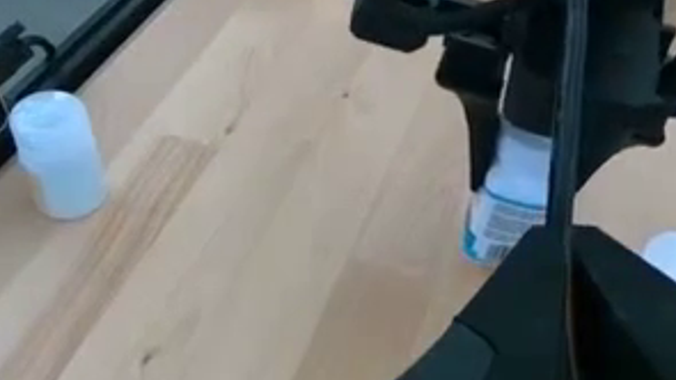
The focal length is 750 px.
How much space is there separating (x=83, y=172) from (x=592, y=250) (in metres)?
0.34

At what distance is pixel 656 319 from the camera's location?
73 millimetres

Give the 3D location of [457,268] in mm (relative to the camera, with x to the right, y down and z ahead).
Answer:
(65, 43, 401)

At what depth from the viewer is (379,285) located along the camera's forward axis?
0.39m

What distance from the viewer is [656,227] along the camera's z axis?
42.4 cm

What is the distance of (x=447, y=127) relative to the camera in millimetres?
469

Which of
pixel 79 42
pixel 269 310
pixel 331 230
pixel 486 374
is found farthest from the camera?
pixel 79 42

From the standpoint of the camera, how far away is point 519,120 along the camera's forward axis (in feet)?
0.99

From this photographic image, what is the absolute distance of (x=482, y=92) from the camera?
313 mm

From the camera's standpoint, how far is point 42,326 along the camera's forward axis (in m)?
0.38

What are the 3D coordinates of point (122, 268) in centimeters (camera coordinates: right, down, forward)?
(-10.3, 3.8, 39.7)

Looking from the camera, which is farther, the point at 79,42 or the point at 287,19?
the point at 287,19

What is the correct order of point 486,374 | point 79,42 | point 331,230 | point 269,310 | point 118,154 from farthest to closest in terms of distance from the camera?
point 79,42
point 118,154
point 331,230
point 269,310
point 486,374

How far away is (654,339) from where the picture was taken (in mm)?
69

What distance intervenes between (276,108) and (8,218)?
0.15 metres

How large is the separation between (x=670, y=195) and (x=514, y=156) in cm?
16.4

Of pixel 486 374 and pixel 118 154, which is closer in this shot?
pixel 486 374

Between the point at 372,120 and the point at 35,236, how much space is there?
0.631 feet

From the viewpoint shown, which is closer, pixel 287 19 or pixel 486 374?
pixel 486 374

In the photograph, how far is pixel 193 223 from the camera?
0.41m

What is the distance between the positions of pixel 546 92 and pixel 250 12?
30.1cm

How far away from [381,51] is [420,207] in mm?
137

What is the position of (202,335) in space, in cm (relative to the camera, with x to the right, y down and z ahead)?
(-6.1, 6.8, 37.4)
